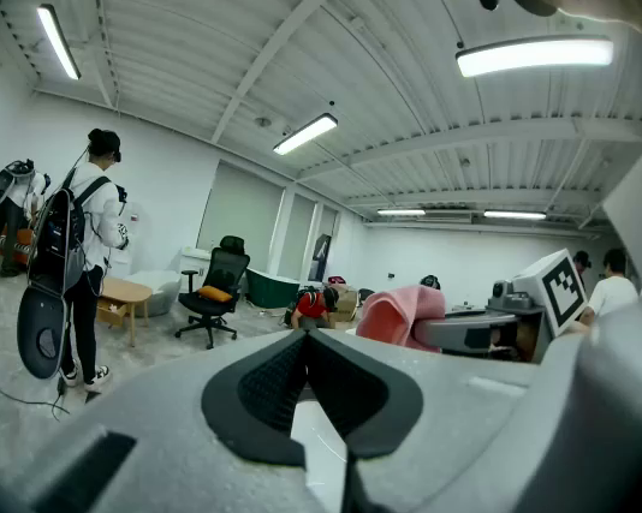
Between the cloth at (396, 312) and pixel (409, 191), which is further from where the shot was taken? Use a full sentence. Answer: In this photo, of pixel (409, 191) and the cloth at (396, 312), the more distant one is pixel (409, 191).
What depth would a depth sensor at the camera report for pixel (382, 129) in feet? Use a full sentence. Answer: In this image, the depth of pixel (382, 129) is roughly 6.3ft.
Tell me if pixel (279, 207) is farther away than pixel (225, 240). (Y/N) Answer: Y.
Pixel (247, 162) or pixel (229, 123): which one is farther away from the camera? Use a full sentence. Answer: Out of pixel (247, 162) and pixel (229, 123), the one further from the camera is pixel (247, 162).
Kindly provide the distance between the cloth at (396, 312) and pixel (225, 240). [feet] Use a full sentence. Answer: The real-world distance between the cloth at (396, 312) and pixel (225, 240) is approximately 7.5ft.
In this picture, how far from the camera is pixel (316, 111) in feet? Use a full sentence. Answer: Looking through the camera, pixel (316, 111) is about 5.9ft away.
